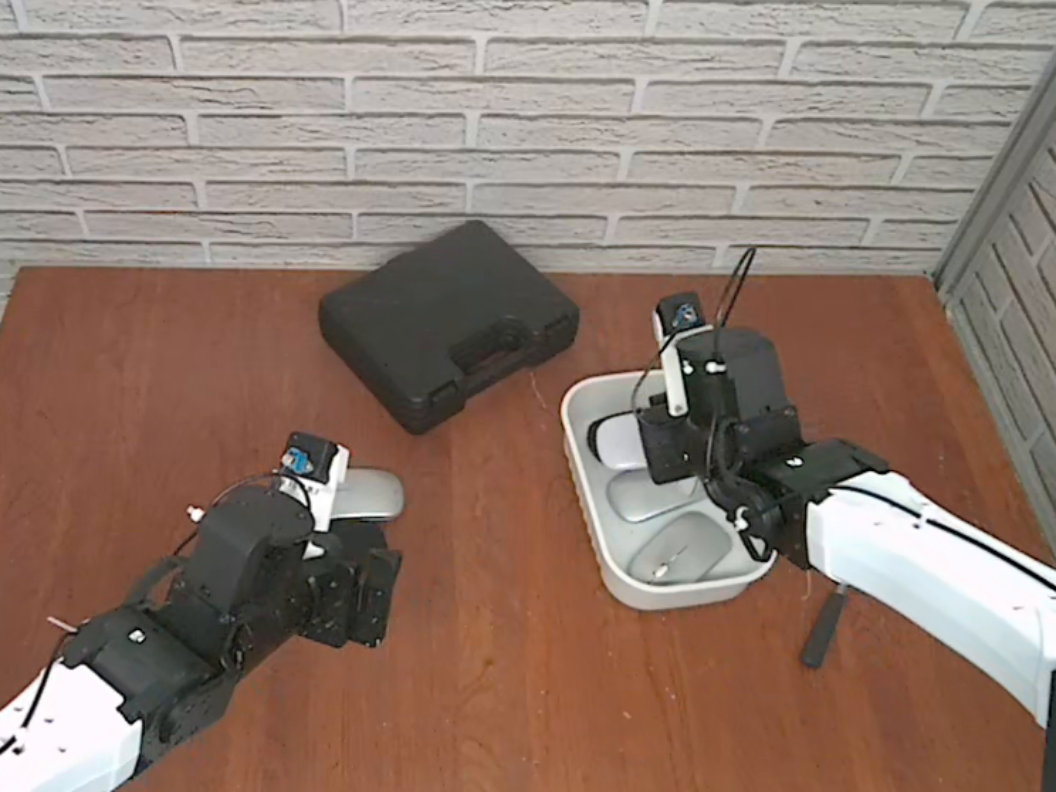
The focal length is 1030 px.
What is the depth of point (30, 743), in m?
0.521
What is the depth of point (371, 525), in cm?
100.4
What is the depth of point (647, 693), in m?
0.914
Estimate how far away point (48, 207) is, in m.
1.202
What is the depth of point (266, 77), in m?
1.068
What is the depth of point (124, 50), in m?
1.041
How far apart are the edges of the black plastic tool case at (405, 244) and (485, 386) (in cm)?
20.2
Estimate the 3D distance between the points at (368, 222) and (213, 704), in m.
0.726
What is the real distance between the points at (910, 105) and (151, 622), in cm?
94.1
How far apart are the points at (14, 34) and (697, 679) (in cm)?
90.1
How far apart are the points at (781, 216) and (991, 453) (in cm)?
34.5
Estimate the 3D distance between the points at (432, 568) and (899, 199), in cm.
69.8
